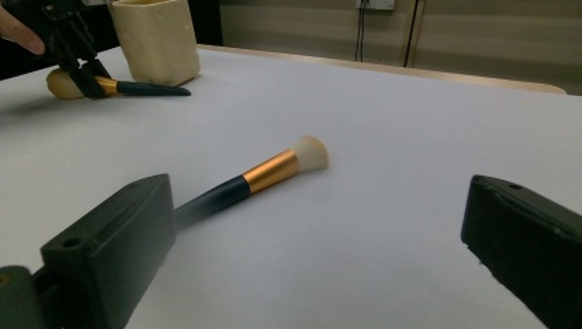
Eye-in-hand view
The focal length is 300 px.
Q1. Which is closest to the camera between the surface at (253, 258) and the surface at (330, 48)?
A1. The surface at (253, 258).

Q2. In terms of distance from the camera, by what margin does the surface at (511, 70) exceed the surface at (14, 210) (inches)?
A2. About 42.4 inches.

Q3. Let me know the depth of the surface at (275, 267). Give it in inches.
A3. About 7.1 inches.

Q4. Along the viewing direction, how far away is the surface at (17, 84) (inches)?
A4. About 18.2 inches.

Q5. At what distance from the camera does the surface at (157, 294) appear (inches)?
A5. About 6.6 inches.

